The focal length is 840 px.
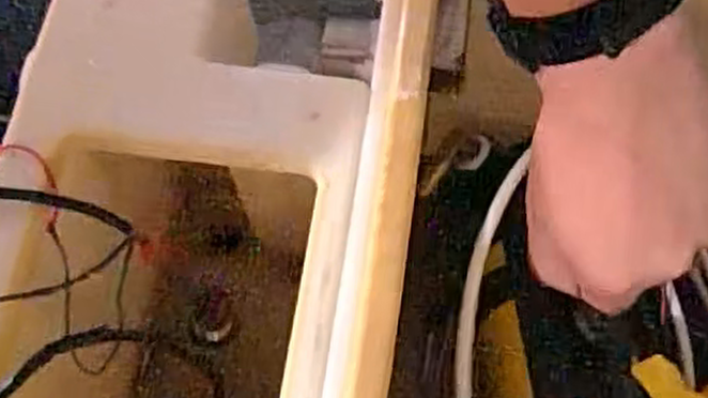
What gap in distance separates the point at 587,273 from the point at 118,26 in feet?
0.750

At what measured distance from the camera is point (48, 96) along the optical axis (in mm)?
366

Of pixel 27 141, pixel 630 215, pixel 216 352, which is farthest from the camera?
pixel 216 352

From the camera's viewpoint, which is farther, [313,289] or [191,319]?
[191,319]

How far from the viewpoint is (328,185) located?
1.130ft

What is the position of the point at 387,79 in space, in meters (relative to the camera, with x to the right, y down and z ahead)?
(0.015, -0.050, 0.355)

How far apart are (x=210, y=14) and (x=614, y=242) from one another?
0.201m

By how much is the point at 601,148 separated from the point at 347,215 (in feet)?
0.340

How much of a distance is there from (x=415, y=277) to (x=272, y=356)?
120 millimetres

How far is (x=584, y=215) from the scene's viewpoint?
330 millimetres

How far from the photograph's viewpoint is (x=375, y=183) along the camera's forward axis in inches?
13.35

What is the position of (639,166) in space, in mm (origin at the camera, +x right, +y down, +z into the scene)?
(110, -13, 316)

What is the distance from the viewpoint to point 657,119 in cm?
31.0

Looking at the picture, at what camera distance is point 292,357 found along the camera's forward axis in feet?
1.042

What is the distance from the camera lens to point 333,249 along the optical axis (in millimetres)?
333

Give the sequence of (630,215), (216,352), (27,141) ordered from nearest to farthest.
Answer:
1. (630,215)
2. (27,141)
3. (216,352)

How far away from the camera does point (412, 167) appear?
1.108ft

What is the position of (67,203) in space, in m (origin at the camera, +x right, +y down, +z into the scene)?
(-0.114, 0.003, 0.347)

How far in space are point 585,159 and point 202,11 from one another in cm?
18.0

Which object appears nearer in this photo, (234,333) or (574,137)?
(574,137)

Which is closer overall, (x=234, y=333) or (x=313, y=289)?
(x=313, y=289)

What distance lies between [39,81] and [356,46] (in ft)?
0.471

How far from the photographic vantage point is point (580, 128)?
32.4 centimetres
